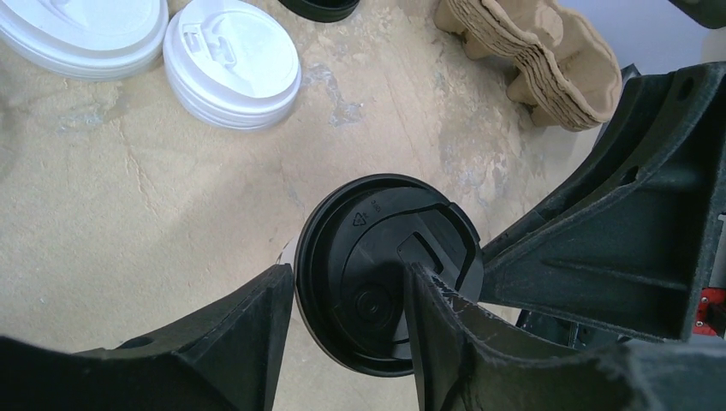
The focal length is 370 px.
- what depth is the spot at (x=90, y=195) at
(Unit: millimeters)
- 211 mm
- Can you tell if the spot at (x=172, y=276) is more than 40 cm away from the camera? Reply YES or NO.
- NO
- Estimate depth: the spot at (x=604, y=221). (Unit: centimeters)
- 14.3 cm
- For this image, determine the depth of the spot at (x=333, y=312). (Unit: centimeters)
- 13.7 cm
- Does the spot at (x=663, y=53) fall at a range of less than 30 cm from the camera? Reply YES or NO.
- NO
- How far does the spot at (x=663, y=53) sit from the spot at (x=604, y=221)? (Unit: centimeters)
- 50.7 cm
